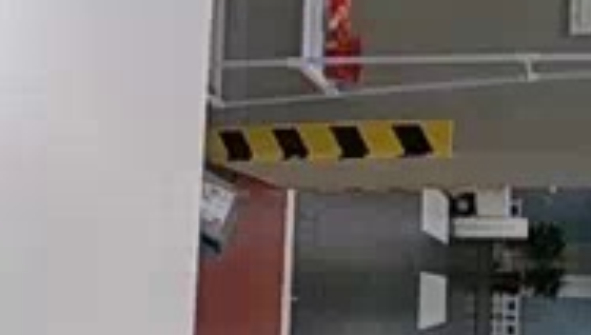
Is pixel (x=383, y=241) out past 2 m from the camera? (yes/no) Yes.
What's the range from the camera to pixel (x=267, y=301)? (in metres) 2.94
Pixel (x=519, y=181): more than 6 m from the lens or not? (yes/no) No.
